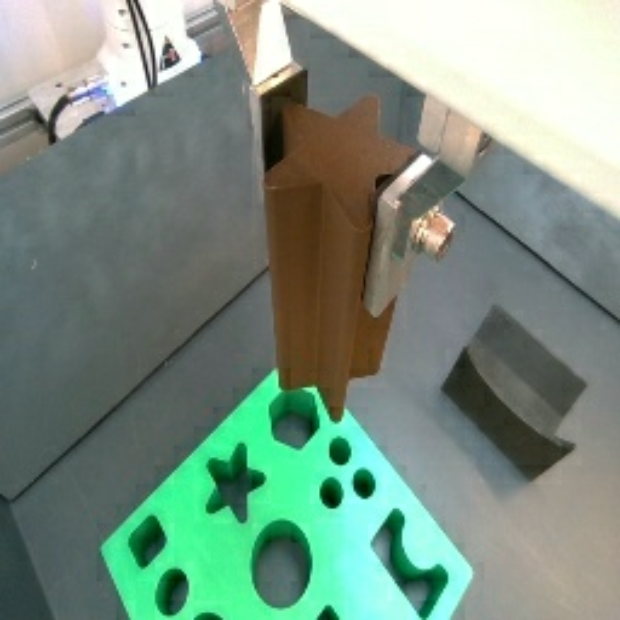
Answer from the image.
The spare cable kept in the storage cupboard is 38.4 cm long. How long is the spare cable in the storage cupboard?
The spare cable is 38.4 cm long.
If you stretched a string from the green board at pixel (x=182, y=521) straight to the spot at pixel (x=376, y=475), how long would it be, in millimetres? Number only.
176
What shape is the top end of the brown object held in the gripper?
A star
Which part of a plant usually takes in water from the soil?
The roots usually take in water from the soil.
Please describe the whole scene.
A gripper with metal fingers holds a brown star-shaped block above a green board that has holes of various shapes cut into it. A dark block with a curved side lies on the grey floor to the right. Grey panels stand around the area, and white equipment with cables is visible behind them at the upper left.
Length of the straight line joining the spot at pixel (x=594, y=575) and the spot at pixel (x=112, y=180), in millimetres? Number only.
571
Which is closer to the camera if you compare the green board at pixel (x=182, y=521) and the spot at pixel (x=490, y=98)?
spot at pixel (x=490, y=98)
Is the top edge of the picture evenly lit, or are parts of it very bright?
Parts are very bright
